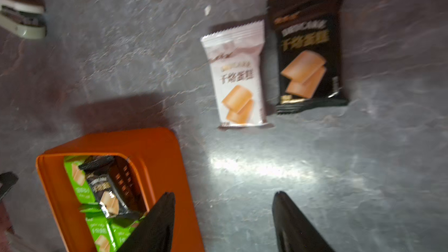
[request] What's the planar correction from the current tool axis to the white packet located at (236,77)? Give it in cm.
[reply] 1.2 to the right, 3.5 up
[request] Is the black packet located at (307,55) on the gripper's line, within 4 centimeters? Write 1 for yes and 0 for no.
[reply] 0
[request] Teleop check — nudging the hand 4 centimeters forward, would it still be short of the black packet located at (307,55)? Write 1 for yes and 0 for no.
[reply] 1
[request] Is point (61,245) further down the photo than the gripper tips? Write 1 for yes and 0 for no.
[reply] 1
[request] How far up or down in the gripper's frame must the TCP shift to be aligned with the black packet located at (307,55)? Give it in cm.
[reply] 5.7 up
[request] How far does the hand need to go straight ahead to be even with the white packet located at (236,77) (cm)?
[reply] 8.6
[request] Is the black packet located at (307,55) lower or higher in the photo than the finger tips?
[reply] higher
